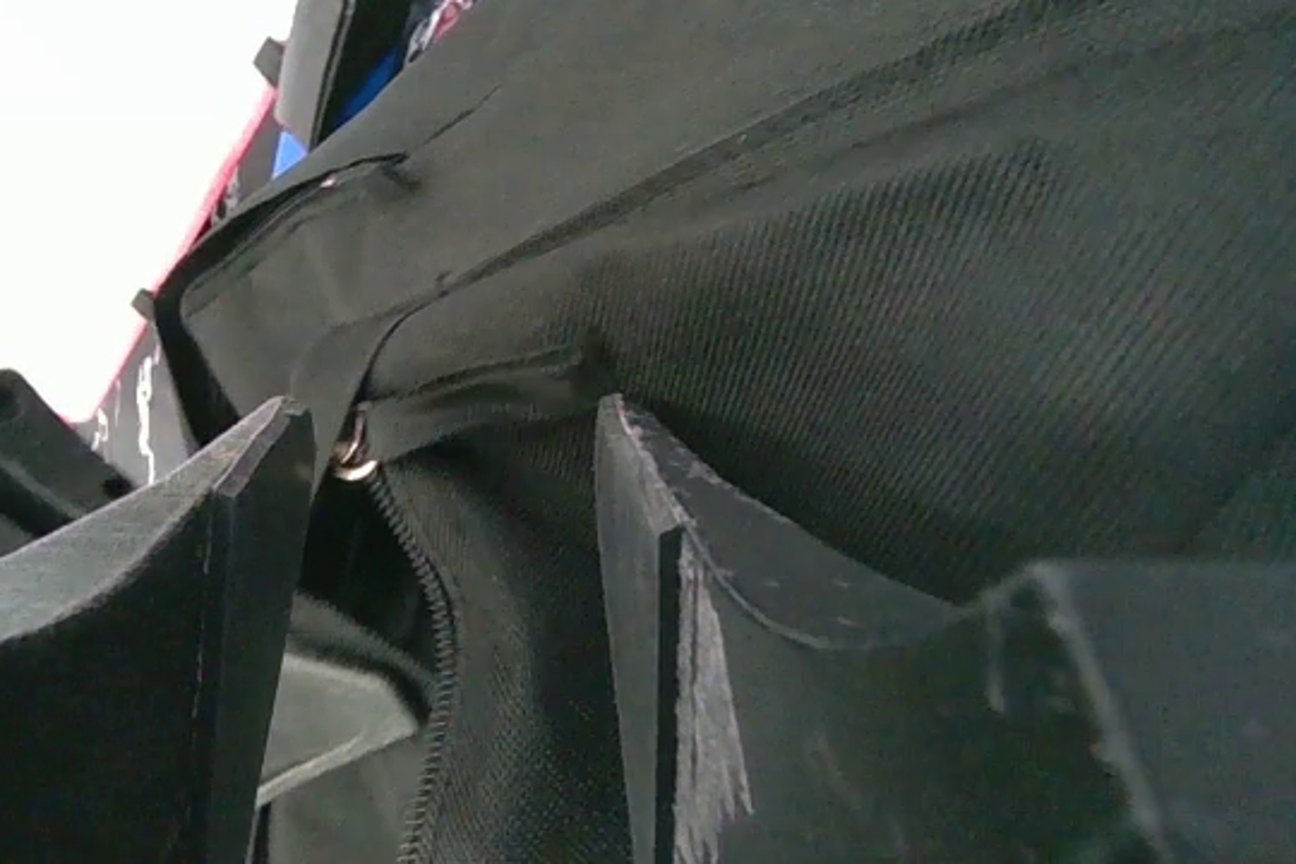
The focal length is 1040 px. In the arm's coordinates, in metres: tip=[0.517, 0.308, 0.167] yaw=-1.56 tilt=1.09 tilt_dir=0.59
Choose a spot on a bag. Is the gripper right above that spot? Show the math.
Bag: pixel (949, 157)
Going straight down, the gripper lands at: (516, 411)
Offset right in the picture ≈ 0.061 m
Offset up in the picture ≈ 0.034 m
Picture right, in the arm's axes = (cos(yaw), sin(yaw)) = (cos(-1.56), sin(-1.56)) = (0.011, -1.000)
Picture up, in the arm's axes = (-sin(yaw), cos(yaw)) = (1.000, 0.011)
Move = offset right * picture right + offset up * picture up = 0.061 * (0.011, -1.000) + 0.034 * (1.000, 0.011) = (0.035, -0.061) m
New position = tip + move = (0.517, 0.308) + (0.035, -0.061) = (0.552, 0.247) m
Length of the move = sqrt(0.035^2 + (-0.061)^2) = 0.070 m
Lined up (within 0.02 m)? 0.070 >= 0.02, so no
